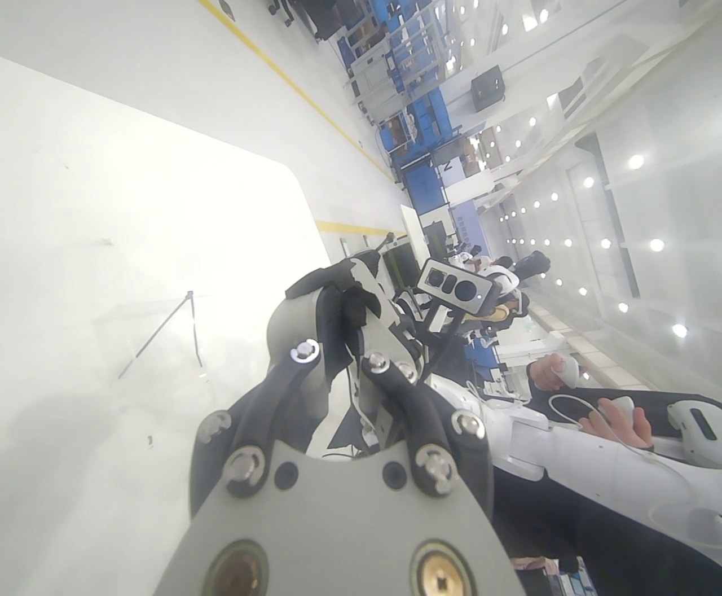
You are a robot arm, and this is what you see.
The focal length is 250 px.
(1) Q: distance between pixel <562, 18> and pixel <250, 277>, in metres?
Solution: approximately 7.873 m
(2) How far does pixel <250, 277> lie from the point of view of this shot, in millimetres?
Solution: approximately 430 mm
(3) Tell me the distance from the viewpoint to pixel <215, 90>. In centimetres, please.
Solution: approximately 154.5 cm
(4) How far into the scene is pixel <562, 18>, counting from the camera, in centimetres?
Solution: approximately 468.1 cm
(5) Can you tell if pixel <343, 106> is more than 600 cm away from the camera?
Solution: no
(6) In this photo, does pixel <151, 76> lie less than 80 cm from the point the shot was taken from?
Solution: no
